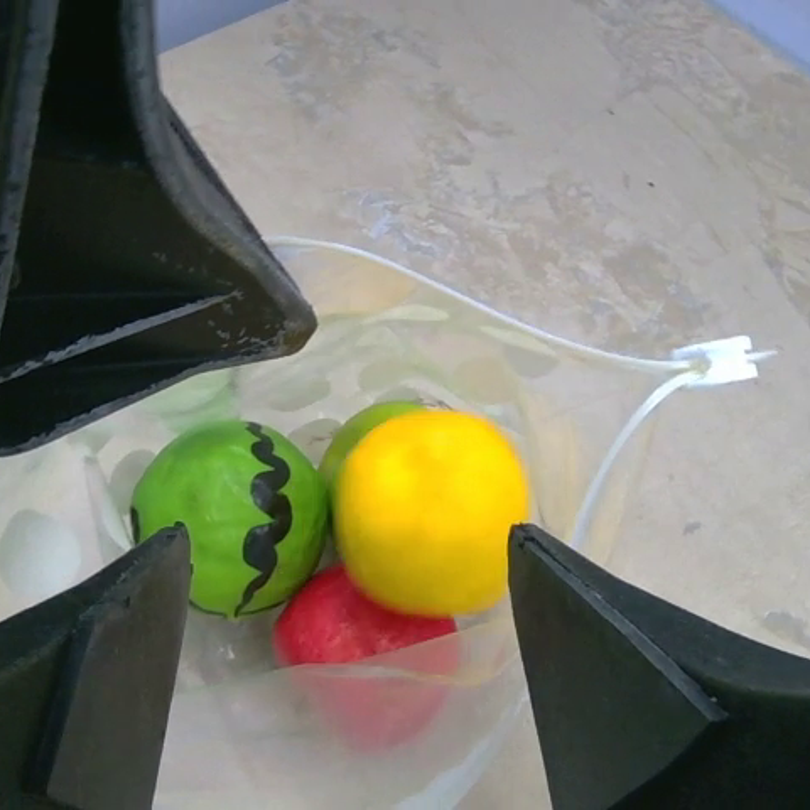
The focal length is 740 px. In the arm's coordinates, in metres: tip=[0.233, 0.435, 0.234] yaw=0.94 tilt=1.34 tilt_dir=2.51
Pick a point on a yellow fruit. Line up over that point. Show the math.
Yellow fruit: pixel (432, 481)
Where the gripper would land: (347, 682)
Error right in the image ≈ 0.029 m
Error up in the image ≈ 0.053 m
Image right, in the arm's axes = (cos(yaw), sin(yaw)) = (cos(0.94), sin(0.94)) = (0.590, 0.808)
Image up, in the arm's axes = (-sin(yaw), cos(yaw)) = (-0.808, 0.590)
Move = error right × image right + error up × image up = 0.029 × (0.590, 0.808) + 0.053 × (-0.808, 0.590) = (-0.026, 0.055) m
Target = tip + move = (0.233, 0.435) + (-0.026, 0.055) = (0.207, 0.490) m
Length of the move = √((-0.026)² + 0.055²) = 0.061 m
Lined up already (within 0.02 m)? 0.061 ≥ 0.02, so no
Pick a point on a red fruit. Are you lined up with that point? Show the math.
Red fruit: pixel (338, 628)
Where the gripper would land: (347, 682)
Error right in the image ≈ -0.004 m
Error up in the image ≈ 0.018 m
Image right, in the arm's axes = (cos(yaw), sin(yaw)) = (cos(0.94), sin(0.94)) = (0.590, 0.808)
Image up, in the arm's axes = (-sin(yaw), cos(yaw)) = (-0.808, 0.590)
Move = error right × image right + error up × image up = -0.004 × (0.590, 0.808) + 0.018 × (-0.808, 0.590) = (-0.017, 0.007) m
Target = tip + move = (0.233, 0.435) + (-0.017, 0.007) = (0.216, 0.442) m
Length of the move = √((-0.017)² + 0.007²) = 0.018 m
Lined up (within 0.02 m)? 0.018 < 0.02, so yes
